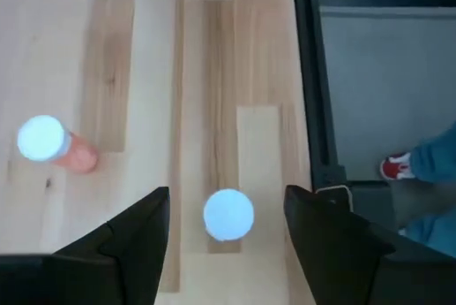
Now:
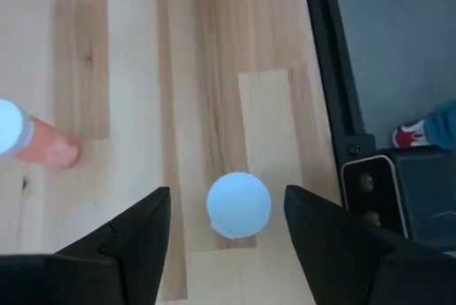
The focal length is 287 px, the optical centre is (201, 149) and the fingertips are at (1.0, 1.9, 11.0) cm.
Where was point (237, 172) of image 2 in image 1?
[229, 189]
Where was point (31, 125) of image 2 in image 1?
[69, 139]
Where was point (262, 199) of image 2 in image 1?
[247, 212]
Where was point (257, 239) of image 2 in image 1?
[242, 245]
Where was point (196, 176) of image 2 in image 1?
[195, 188]
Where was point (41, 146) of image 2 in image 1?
[72, 155]
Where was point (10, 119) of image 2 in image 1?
[54, 133]
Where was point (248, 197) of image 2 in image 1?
[237, 209]
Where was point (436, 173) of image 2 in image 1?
[381, 203]
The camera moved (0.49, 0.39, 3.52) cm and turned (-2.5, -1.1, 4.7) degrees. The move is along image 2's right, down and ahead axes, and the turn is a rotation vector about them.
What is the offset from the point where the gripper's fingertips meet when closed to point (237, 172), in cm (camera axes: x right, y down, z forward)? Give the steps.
Same point in image 1: (229, 189)
Lens distortion: small
Without the rotation = (229, 189) rotated by (2.5, 1.1, -4.7) degrees = (237, 174)
Disparity in y = 174 - 172 = 2 px, too small to triangulate
Estimated depth: about 11.9 cm
Right of the camera = (x - centre x) * depth / focal length = (237 - 201) * 11.9 / 287 = 1.5 cm
Down from the camera = (y - centre y) * depth / focal length = (172 - 149) * 11.9 / 287 = 1.0 cm
Offset = (right, down, depth) - fingertips = (1.5, 1.0, 11.9) - (1.0, 1.9, 11.0) = (0.5, -0.9, 0.9) cm
If I closed now, would that point be between the fingertips? maybe
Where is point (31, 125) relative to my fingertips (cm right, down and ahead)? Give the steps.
Same point in image 1: (69, 139)
Lens distortion: small
Without the rotation = (69, 139) rotated by (2.5, 1.1, -4.7) degrees = (75, 137)
Disparity in x = 75 - 31 = 44 px
Pixels from centre = 75 - 201 = -126 px
Depth = (focal length * move right - pixels from centre * move ahead) / disparity = (287 * 0.49 - (-126) * 3.52) / 44 = (140.63 - (-443.52)) / 44 = 584.15 / 44 = 13.3 cm
Right of the camera = (x - centre x) * depth / focal length = (31 - 201) * 13.3 / 287 = -7.9 cm
Down from the camera = (y - centre y) * depth / focal length = (125 - 149) * 13.3 / 287 = -1.1 cm
Offset = (right, down, depth) - fingertips = (-7.9, -1.1, 13.3) - (1.0, 1.9, 11.0) = (-8.9, -3.0, 2.3) cm
If I closed now, would that point be between the fingertips? no
